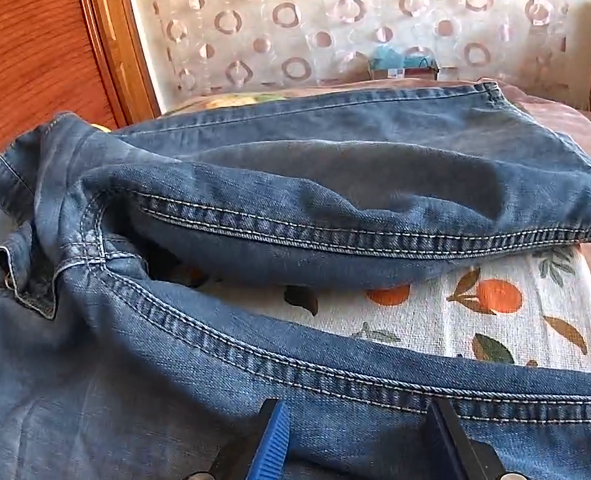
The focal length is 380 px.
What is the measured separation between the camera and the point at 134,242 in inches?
7.48

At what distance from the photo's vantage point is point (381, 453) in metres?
0.112

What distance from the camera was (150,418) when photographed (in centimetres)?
14.4

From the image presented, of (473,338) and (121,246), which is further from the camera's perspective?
(121,246)

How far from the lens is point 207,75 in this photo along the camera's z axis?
2052mm

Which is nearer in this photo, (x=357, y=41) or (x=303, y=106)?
(x=303, y=106)

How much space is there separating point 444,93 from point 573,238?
0.549ft

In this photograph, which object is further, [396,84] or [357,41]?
[357,41]

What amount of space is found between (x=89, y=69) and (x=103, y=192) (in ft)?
3.978

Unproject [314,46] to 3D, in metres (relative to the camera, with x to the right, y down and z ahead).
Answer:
(0.060, -1.033, 1.833)

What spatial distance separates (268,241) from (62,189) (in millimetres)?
134

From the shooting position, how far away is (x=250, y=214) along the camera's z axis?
0.572 feet

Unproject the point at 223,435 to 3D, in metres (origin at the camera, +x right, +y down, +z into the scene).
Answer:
(-0.031, 0.074, 0.133)

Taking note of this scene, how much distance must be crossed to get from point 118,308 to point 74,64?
123.8 cm

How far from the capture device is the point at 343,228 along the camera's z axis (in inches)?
6.49

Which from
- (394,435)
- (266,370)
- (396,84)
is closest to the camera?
(394,435)

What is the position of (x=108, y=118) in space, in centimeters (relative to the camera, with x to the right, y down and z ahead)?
(-66.3, -45.0, 118.7)

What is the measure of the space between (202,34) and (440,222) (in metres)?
2.189

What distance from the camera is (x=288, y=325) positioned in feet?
0.496

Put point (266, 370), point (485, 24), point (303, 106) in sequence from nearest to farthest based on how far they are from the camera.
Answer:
point (266, 370)
point (303, 106)
point (485, 24)

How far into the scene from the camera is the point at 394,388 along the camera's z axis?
12.6cm

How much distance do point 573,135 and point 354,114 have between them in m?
0.896

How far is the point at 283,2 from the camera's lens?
5.607ft
